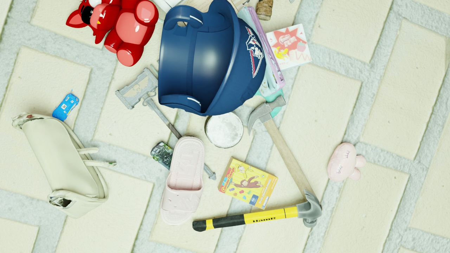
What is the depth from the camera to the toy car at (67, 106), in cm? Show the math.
Opposite edges: (74, 95), (56, 118)
Real size parallel to the image plane ~ 6.9 cm
Apparent size = sqrt((74 - 56)**2 + (118 - 95)**2) = 29 px
Focal length ~ 320 px
Distance = focal length * real size / apparent size = 320 * 6.9 / 29 = 76.1 cm
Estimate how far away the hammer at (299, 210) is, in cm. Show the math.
Opposite edges: (193, 221), (320, 216)
Real size parallel to the image plane ~ 31.5 cm
Apparent size = sqrt((320 - 193)**2 + (221 - 216)**2) = 127 px
Distance = focal length * real size / apparent size = 320 * 31.5 / 127 = 79.4 cm
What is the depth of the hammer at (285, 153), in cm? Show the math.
Opposite edges: (275, 98), (308, 199)
Real size parallel to the image plane ~ 27.5 cm
Apparent size = sqrt((308 - 275)**2 + (199 - 98)**2) = 106 px
Distance = focal length * real size / apparent size = 320 * 27.5 / 106 = 83.0 cm
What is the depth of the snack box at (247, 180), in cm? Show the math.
Opposite edges: (223, 173), (271, 194)
Real size parallel to the image plane ~ 13.2 cm
Apparent size = sqrt((271 - 223)**2 + (194 - 173)**2) = 52 px
Distance = focal length * real size / apparent size = 320 * 13.2 / 52 = 81.2 cm
